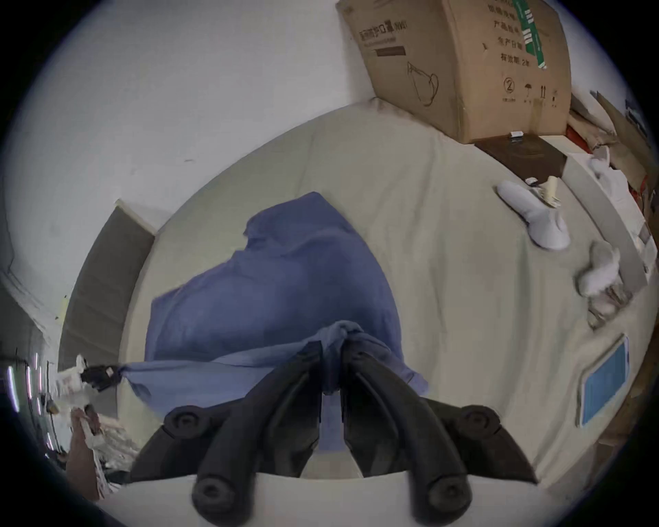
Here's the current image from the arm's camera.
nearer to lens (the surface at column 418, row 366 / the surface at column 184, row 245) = The surface at column 418, row 366
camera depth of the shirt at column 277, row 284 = 26.9 centimetres
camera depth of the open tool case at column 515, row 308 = Not in the image
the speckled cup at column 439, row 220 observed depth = No speckled cup in this image
